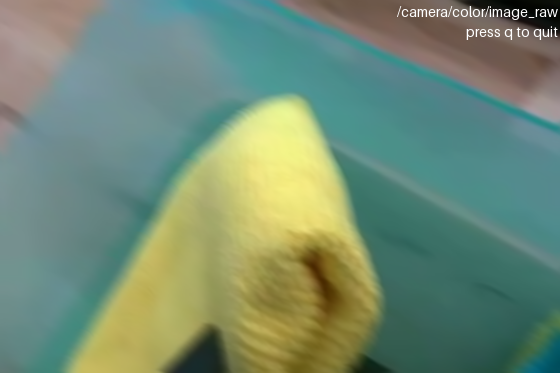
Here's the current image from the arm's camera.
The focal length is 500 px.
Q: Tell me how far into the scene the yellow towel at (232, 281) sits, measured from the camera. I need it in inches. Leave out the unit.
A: 3.2
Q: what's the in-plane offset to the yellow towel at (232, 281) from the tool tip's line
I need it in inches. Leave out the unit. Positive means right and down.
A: [-0.4, -1.0]
